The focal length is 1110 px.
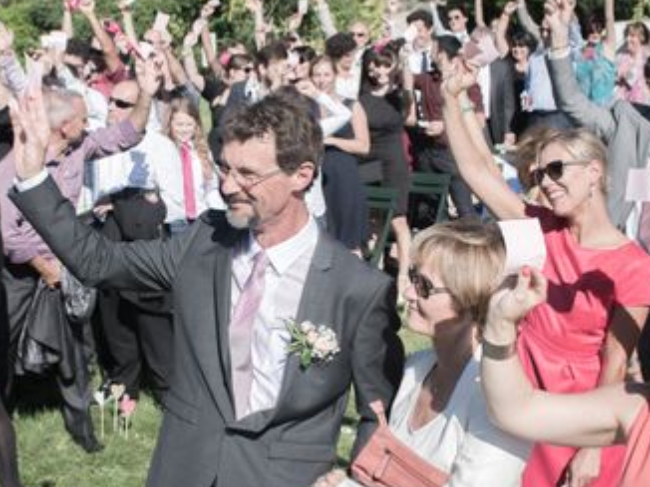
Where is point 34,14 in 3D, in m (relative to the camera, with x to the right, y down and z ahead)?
(-7.39, -5.83, 27.92)

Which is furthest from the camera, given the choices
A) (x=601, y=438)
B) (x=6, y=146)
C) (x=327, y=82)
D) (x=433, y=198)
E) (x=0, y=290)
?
(x=433, y=198)

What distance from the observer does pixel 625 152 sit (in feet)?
21.6

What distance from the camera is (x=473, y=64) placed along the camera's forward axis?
5.03 metres

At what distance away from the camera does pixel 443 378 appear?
3239mm

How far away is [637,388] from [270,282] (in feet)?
3.74

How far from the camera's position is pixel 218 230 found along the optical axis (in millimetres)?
3703

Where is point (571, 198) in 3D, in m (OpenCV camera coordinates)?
(0.91, -0.17, 4.21)

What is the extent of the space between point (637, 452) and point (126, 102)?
523 cm

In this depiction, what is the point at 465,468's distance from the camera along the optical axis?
2985mm

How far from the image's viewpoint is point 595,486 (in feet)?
13.7

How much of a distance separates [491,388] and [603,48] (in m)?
8.54

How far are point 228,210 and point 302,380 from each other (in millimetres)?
601

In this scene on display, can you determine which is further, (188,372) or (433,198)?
(433,198)

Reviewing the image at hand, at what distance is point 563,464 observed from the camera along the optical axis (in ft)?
13.7

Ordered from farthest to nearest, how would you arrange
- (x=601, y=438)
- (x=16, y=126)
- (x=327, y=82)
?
(x=327, y=82)
(x=16, y=126)
(x=601, y=438)

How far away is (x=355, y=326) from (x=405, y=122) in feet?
26.7

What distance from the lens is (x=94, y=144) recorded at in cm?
732

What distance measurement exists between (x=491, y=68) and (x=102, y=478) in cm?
738

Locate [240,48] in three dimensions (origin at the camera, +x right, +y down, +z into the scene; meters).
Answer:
(-0.86, -1.96, 11.22)

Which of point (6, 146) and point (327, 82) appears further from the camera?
point (327, 82)

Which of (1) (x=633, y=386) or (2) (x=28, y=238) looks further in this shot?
(2) (x=28, y=238)

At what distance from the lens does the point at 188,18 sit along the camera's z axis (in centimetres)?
2820
